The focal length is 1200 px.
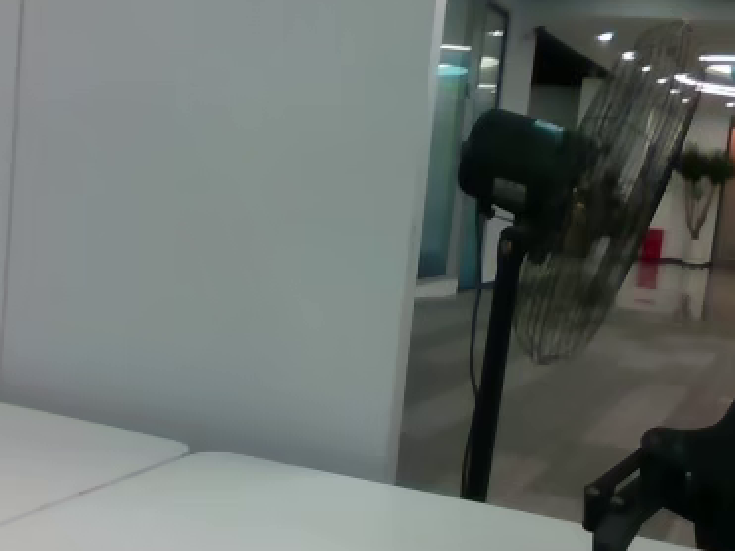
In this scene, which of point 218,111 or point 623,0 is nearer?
point 218,111

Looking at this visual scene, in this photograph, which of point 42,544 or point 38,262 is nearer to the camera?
point 42,544

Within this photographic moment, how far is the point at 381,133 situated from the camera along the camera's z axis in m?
0.998

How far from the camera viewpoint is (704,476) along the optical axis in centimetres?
50.2

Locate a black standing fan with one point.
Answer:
[569,193]

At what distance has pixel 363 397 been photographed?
3.341ft

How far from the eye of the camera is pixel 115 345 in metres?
1.089

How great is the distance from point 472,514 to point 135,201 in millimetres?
417

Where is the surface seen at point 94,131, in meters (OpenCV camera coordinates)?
(-0.247, -0.130, 1.081)

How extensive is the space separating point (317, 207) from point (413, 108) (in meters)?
0.115

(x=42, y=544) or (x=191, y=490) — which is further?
(x=191, y=490)

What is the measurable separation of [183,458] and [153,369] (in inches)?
5.82

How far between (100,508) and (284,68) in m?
0.413

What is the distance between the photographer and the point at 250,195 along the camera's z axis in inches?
40.88

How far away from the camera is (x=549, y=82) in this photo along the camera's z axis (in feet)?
16.827

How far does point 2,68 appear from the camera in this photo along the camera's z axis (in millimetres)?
1105

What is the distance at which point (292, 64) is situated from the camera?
101.8cm

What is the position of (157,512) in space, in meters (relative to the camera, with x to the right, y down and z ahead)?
(-0.142, 0.161, 0.810)
